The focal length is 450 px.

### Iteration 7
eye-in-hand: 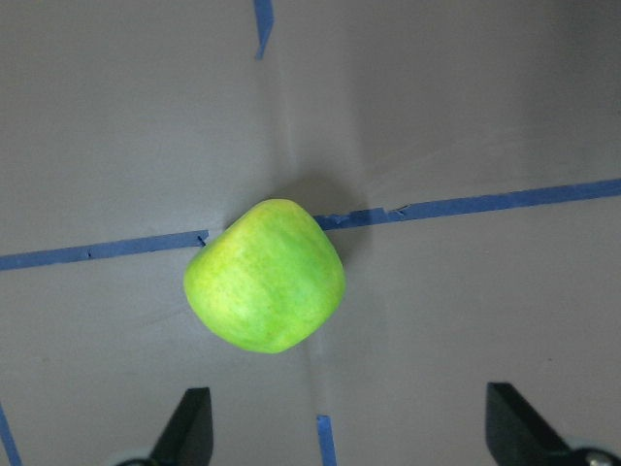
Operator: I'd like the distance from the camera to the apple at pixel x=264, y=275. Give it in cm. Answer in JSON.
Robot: {"answer_cm": 22.1}

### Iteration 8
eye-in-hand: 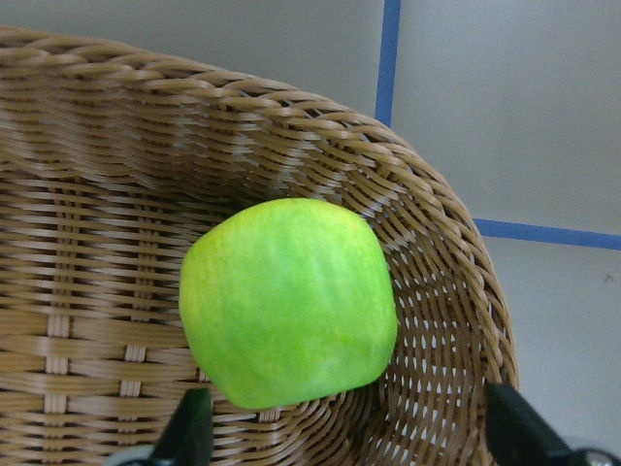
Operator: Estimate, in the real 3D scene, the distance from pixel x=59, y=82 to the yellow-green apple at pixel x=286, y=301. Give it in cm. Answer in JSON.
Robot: {"answer_cm": 11.4}
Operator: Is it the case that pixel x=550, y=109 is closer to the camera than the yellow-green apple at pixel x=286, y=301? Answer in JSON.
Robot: {"answer": false}
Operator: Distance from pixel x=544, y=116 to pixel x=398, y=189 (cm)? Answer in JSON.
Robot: {"answer_cm": 15.4}
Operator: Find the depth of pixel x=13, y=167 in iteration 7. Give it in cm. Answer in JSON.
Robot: {"answer_cm": 28.0}

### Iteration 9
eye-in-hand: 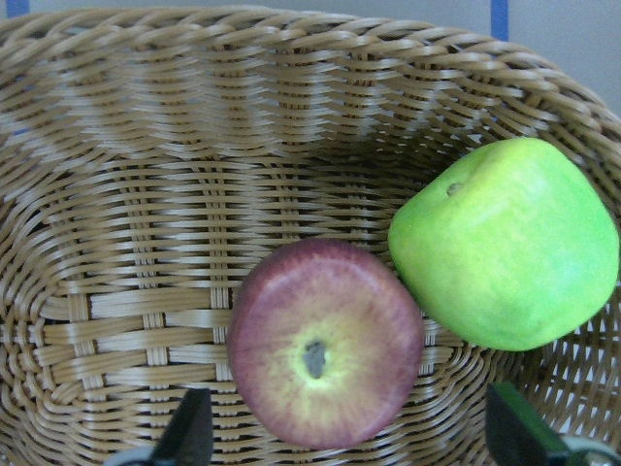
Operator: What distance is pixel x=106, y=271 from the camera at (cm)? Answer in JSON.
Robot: {"answer_cm": 20.6}
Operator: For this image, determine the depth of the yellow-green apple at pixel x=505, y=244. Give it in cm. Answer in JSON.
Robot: {"answer_cm": 16.2}
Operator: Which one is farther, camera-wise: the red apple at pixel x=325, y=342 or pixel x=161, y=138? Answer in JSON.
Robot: {"answer": "pixel x=161, y=138"}
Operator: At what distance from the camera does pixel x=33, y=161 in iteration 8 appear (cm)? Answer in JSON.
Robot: {"answer_cm": 19.7}
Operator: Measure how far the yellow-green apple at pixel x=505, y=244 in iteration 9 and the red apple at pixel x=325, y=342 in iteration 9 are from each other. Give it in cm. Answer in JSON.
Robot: {"answer_cm": 7.3}
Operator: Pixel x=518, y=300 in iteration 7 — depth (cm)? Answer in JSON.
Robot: {"answer_cm": 28.4}
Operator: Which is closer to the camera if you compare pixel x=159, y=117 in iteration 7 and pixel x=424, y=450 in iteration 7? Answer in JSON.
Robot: {"answer": "pixel x=159, y=117 in iteration 7"}
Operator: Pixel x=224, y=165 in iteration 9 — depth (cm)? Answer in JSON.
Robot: {"answer_cm": 21.5}
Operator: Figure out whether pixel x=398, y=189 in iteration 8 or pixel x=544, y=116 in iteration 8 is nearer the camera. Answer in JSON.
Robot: {"answer": "pixel x=398, y=189 in iteration 8"}
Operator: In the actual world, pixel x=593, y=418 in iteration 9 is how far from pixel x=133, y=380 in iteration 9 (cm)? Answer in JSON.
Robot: {"answer_cm": 21.3}
